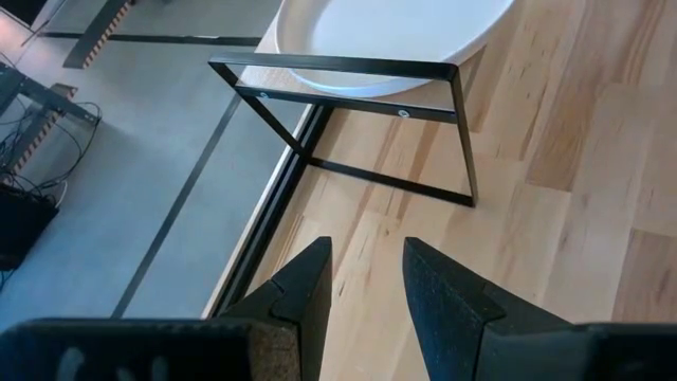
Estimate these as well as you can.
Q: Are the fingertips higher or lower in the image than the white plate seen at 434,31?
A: Lower.
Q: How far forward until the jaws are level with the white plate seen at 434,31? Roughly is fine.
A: 16 cm.
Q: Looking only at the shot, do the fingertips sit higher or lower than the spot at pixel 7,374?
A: Higher.
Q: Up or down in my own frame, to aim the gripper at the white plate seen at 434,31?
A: Up.
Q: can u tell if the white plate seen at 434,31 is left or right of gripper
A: Right.
